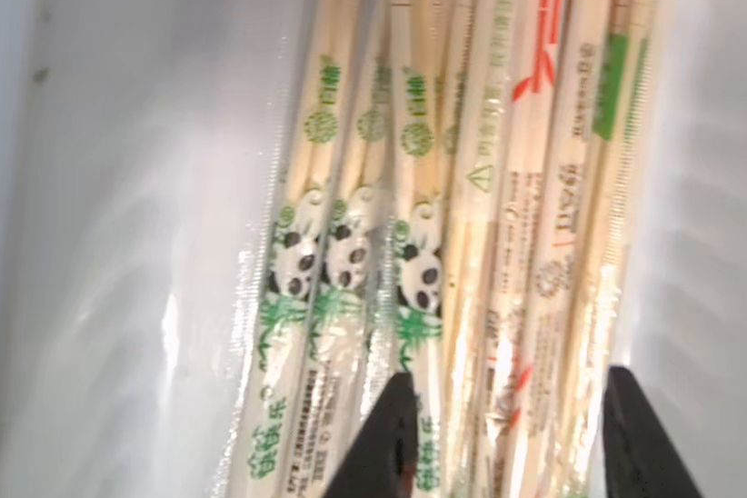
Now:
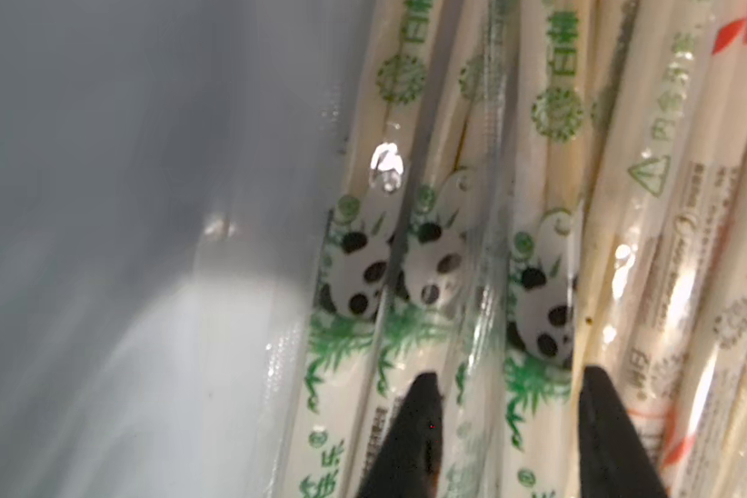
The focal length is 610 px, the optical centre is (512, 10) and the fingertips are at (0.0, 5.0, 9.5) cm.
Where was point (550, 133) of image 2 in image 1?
[413, 152]
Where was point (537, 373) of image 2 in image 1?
[417, 322]
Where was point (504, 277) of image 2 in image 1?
[392, 255]
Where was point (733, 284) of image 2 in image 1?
[545, 251]
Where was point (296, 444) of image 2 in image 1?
[251, 401]
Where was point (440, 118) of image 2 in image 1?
[347, 153]
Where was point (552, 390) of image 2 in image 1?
[429, 333]
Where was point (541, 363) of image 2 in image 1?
[419, 313]
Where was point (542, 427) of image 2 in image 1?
[423, 362]
